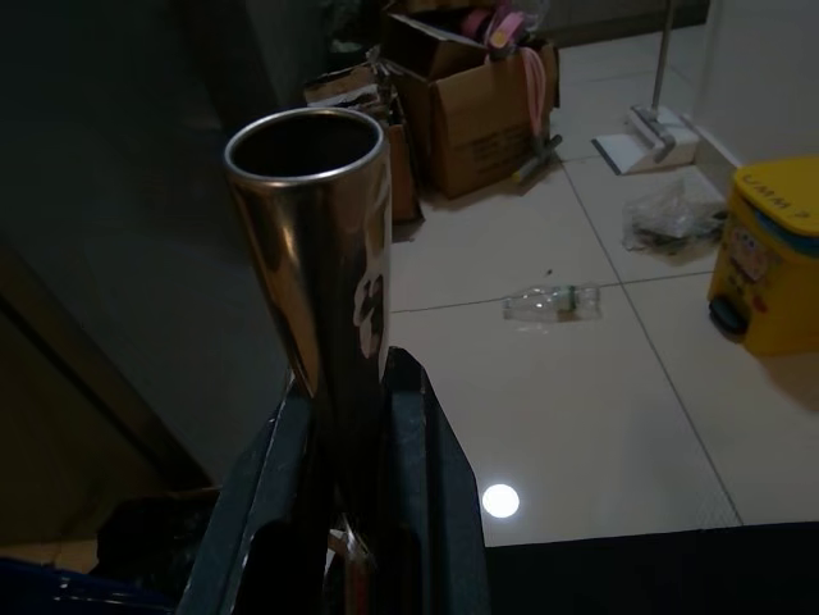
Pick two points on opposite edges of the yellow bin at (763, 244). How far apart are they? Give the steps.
Physical span ≈ 33.5 cm
Opposite edges: (763, 163), (763, 356)
Apparent span = 356 - 163 = 193 px
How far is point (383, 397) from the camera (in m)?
0.073
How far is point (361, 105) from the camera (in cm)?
120.2
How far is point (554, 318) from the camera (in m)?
1.058
